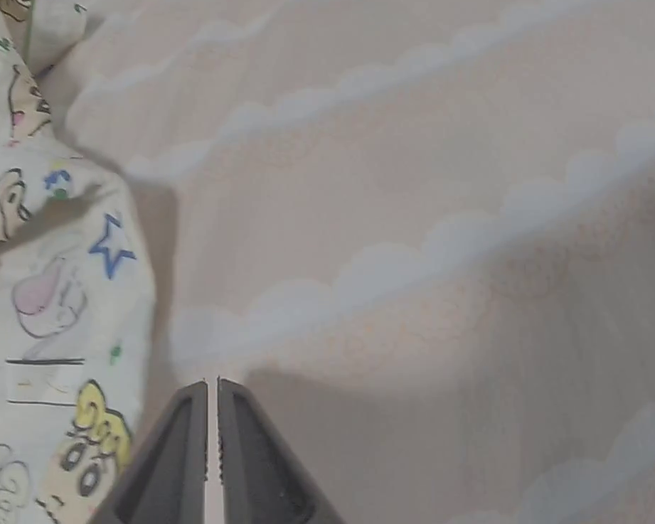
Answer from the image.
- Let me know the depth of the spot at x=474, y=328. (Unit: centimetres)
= 10.7
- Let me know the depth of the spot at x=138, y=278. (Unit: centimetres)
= 10.9
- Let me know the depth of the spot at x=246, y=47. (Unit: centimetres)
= 16.1
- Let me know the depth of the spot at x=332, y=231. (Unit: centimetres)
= 12.1
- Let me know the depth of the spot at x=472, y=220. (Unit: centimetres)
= 11.9
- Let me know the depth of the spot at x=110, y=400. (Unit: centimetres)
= 9.1
